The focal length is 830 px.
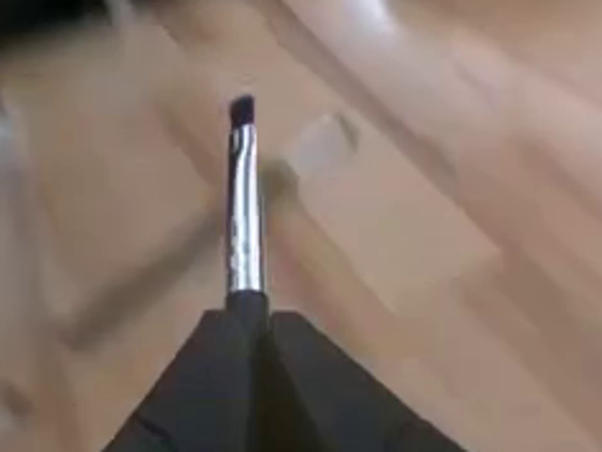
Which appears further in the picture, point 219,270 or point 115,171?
point 115,171

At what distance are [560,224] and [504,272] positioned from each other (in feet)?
0.091

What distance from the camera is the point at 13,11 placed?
44.6cm

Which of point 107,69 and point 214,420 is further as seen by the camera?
point 107,69

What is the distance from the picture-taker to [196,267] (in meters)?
0.266

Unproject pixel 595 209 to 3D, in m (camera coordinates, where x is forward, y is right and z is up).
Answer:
(0.265, 0.087, 0.005)

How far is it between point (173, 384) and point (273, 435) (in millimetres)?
12

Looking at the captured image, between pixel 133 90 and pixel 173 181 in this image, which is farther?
pixel 133 90

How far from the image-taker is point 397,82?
13.60 inches

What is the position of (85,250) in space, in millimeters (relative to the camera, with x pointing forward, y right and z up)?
(281, -76, -8)

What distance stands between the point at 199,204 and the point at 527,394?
133 millimetres

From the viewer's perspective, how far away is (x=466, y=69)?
1.139 ft

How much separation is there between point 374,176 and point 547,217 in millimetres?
58

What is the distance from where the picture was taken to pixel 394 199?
0.927 feet

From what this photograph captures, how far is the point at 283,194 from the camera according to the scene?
293 mm

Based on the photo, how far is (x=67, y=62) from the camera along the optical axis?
0.415m

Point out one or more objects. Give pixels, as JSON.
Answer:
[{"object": "thin brush", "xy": [242, 204]}]

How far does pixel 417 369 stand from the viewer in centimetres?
22.1
